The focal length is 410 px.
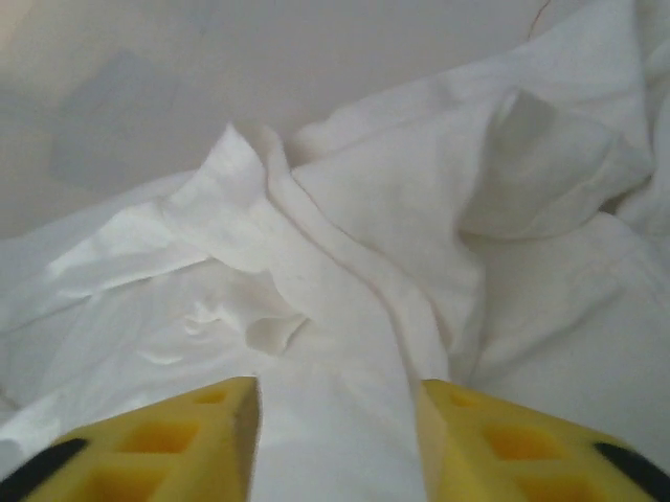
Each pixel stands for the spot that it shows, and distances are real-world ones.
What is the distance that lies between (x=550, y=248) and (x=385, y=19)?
0.480ft

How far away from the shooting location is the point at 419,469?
0.540 ft

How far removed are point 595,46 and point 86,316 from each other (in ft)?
1.276

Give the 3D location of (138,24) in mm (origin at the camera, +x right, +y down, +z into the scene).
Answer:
(-187, -218, 391)

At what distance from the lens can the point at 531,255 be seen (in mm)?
154

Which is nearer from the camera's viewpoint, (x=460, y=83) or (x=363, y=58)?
(x=460, y=83)

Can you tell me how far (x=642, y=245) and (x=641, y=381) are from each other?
4.4cm

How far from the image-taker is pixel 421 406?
90 millimetres

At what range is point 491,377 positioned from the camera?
154 mm

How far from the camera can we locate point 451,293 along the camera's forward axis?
16.6 centimetres

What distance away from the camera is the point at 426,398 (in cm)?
8.5

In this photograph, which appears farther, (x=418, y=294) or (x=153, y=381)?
(x=153, y=381)

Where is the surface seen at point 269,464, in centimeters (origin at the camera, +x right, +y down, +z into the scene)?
(-3.2, 10.9, 20.9)

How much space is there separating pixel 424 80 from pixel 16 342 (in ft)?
1.593

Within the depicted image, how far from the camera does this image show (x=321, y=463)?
191 mm

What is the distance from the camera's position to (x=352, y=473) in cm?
18.1
